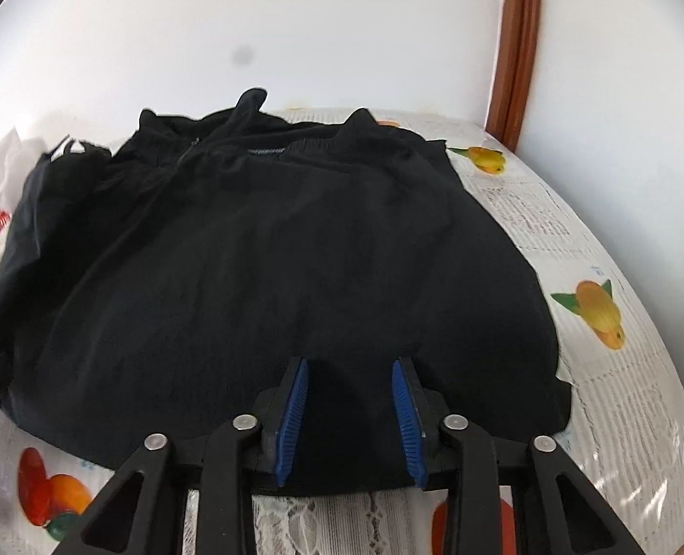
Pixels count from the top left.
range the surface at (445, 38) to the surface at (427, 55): 2.0 in.
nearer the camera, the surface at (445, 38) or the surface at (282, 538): The surface at (282, 538).
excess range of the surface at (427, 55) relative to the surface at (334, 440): 12.4 in.
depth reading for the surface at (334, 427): 4.3 in.
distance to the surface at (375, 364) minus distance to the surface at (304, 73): -12.7 in.
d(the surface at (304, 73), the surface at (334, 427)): 21.5 in.
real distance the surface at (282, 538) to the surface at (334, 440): 2.0 in.
